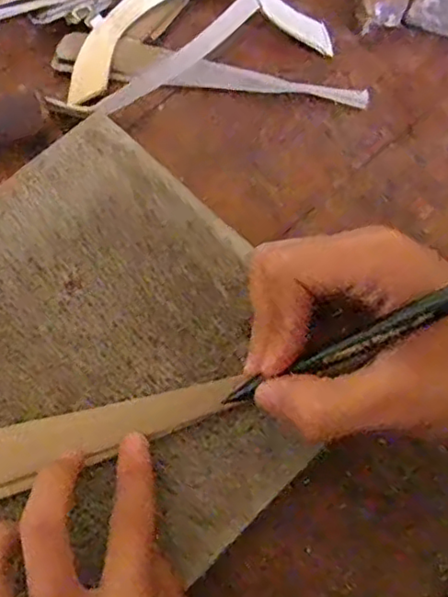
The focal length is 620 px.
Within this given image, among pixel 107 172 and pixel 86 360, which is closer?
pixel 86 360

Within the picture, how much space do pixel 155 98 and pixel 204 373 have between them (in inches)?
7.23

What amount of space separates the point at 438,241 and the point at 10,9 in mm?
306

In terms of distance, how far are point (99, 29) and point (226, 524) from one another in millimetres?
308

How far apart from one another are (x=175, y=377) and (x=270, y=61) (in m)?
0.222

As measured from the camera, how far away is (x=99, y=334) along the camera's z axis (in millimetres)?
316

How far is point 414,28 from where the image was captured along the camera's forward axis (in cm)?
43.3

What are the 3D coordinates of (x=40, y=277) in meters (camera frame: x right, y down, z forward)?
(-0.099, -0.012, 0.322)

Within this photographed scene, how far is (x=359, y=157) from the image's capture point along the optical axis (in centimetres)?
39.9

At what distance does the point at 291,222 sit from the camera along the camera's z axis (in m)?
0.379

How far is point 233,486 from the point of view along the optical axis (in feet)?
0.970

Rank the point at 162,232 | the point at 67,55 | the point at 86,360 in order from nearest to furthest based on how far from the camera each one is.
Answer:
the point at 86,360 → the point at 162,232 → the point at 67,55

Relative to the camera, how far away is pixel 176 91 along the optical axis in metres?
0.393

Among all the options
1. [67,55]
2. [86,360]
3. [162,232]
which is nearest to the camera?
[86,360]

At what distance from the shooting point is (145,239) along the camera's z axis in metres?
0.340

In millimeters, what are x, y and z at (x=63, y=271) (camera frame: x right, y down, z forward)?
(-87, -15, 325)

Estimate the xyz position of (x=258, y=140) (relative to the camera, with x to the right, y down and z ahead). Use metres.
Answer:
(0.019, -0.099, 0.392)

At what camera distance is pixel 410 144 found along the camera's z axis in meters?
0.405

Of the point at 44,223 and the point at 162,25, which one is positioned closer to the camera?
the point at 44,223

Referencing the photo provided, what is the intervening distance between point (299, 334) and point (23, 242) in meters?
0.169

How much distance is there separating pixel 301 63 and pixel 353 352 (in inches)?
9.72

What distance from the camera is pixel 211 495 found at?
0.293m
